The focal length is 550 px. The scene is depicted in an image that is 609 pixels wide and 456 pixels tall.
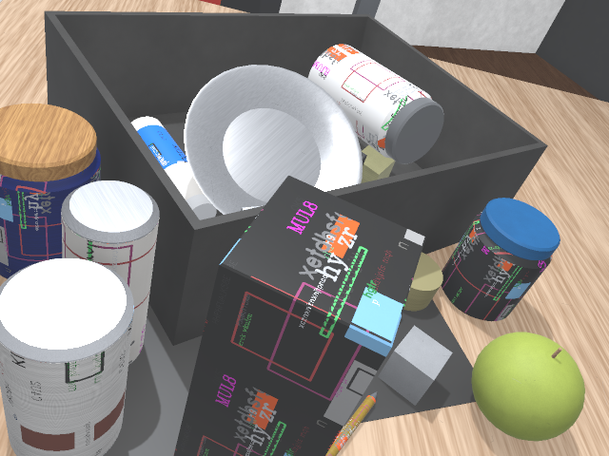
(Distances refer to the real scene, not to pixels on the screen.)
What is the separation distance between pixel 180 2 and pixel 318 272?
801 millimetres

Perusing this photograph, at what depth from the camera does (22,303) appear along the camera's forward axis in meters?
0.265

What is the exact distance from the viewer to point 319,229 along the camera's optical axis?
9.47 inches

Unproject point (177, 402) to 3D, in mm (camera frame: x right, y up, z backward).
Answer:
(-88, -121, -381)

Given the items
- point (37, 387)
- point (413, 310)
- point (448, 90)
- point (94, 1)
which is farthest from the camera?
point (94, 1)

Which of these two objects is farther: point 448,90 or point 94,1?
point 94,1

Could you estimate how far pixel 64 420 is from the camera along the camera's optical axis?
0.940ft

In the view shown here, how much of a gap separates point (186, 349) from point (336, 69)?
33.4 cm

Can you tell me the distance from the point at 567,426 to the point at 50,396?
0.344 m

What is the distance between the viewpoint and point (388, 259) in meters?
0.238

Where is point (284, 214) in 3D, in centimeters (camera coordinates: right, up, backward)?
(-0.9, 0.6, -24.2)

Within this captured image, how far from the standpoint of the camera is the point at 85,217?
30.1cm

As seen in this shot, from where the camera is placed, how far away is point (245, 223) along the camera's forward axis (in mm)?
362

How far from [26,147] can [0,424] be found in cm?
17.4

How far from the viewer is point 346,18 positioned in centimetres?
69.5

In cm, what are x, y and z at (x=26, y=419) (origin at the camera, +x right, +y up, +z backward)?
(-14.5, -10.0, -28.7)

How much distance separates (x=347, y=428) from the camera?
0.392 meters

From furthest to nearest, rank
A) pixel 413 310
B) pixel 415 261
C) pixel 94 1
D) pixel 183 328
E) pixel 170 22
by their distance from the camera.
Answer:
1. pixel 94 1
2. pixel 170 22
3. pixel 413 310
4. pixel 183 328
5. pixel 415 261

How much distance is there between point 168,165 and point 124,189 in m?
0.179

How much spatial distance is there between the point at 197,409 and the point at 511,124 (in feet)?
1.509

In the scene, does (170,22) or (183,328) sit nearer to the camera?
(183,328)

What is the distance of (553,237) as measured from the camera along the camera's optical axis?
47.9cm

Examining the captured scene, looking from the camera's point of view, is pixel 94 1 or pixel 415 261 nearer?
pixel 415 261
